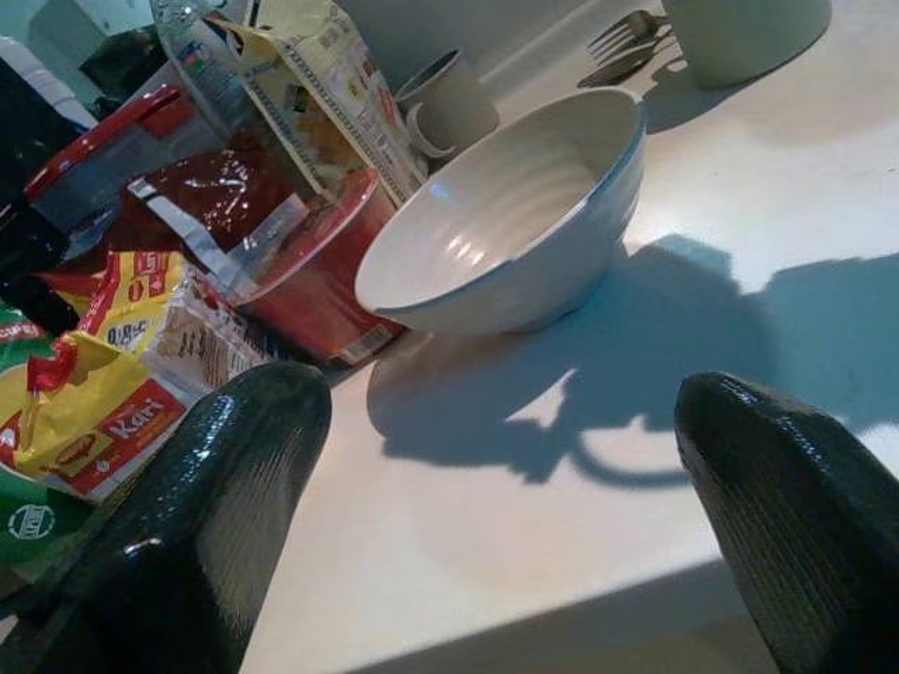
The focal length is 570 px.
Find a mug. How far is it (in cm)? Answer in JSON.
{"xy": [436, 97], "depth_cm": 55.4}
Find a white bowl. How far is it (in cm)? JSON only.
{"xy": [503, 242], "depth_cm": 34.4}
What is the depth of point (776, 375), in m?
0.194
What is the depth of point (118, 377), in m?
0.264
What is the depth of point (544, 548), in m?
0.202
